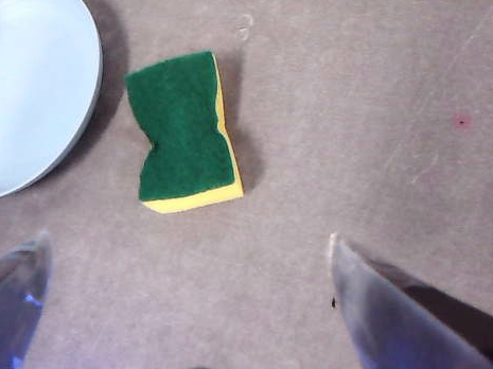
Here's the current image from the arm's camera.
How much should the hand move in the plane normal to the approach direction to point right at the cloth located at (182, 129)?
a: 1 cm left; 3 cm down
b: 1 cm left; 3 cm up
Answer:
a
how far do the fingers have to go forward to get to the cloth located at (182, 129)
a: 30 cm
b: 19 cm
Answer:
b
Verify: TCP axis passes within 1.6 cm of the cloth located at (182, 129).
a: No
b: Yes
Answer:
a
